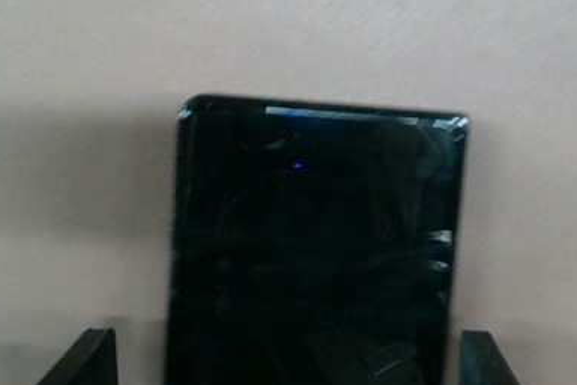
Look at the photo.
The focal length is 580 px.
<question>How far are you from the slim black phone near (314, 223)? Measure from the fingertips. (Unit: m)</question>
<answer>approximately 0.045 meters</answer>
